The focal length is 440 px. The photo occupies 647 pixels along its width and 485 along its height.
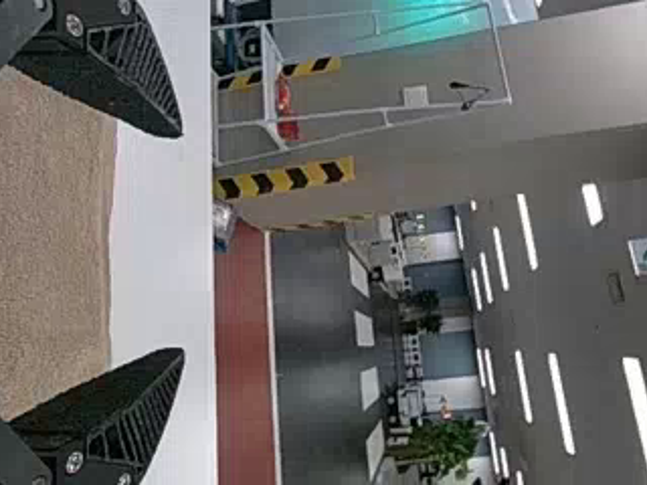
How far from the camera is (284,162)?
91.74 inches

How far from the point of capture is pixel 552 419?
19.888 ft

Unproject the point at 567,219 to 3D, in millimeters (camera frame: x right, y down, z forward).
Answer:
(2642, -253, 4568)

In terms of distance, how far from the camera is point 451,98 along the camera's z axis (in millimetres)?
2188

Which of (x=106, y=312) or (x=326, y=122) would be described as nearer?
(x=106, y=312)

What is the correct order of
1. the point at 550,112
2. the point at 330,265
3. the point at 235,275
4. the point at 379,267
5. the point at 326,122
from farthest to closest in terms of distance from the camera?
the point at 379,267, the point at 330,265, the point at 235,275, the point at 326,122, the point at 550,112

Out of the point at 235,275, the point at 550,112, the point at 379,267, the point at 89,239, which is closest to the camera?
the point at 89,239

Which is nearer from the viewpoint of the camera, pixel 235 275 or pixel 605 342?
pixel 235 275

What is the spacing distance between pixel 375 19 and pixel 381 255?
6666mm

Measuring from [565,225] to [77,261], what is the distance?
5159 millimetres

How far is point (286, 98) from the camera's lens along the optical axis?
2.170 metres

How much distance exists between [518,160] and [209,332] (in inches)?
83.84

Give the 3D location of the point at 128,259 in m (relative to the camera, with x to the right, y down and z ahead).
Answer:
(-0.178, 0.016, 0.415)

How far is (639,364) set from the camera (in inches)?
129.47

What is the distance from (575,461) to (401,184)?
5.019m

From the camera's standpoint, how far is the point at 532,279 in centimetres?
631.7

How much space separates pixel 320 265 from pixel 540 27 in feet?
10.683

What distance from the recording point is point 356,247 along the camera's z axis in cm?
741.5

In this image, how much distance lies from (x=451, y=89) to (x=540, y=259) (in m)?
4.392

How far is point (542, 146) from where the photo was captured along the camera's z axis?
82.80 inches

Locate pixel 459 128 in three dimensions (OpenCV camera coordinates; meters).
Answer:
(0.680, -0.569, 2.138)

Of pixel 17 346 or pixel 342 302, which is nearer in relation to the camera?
pixel 17 346

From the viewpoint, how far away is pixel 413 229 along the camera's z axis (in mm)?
12129
